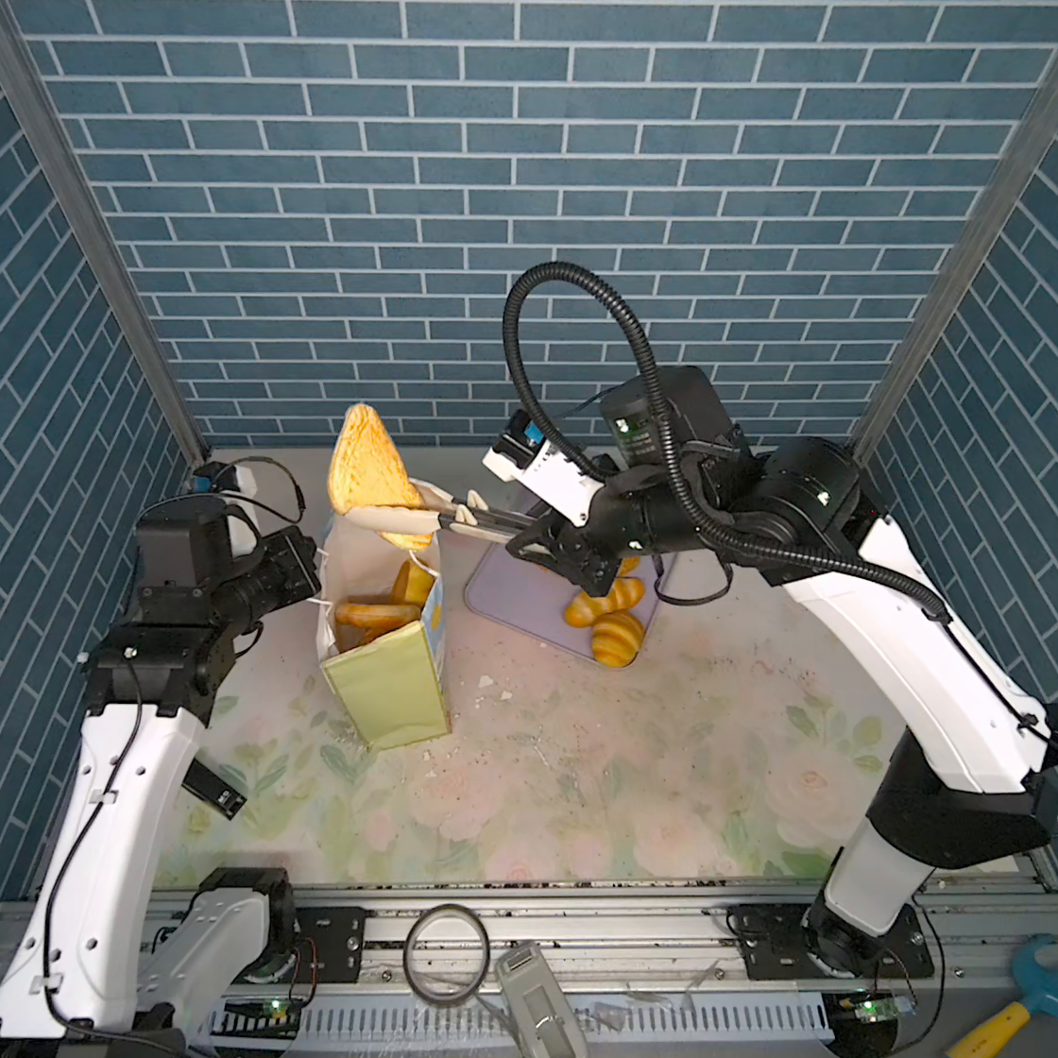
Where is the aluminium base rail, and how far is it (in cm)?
(630, 966), 73.9 cm
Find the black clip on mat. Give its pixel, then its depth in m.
(201, 781), 0.841 m
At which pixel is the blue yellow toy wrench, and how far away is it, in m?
(1055, 990), 0.705 m
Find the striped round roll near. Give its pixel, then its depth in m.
(617, 637), 0.951 m
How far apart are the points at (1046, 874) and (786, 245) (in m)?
0.872
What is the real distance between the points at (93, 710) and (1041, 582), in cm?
101.9
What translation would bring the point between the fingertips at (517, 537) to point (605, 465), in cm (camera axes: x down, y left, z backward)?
-6.0, -7.1, 5.8
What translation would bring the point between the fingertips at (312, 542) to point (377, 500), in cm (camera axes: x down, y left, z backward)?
-4.4, -8.6, 9.2
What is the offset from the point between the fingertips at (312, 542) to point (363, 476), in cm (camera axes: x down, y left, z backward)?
-6.5, -7.5, 10.3
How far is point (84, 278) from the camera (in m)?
0.964
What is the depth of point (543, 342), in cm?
112.3
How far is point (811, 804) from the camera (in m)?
0.860
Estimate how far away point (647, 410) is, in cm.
43.8
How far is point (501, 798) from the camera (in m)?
0.859
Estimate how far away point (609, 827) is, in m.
0.838
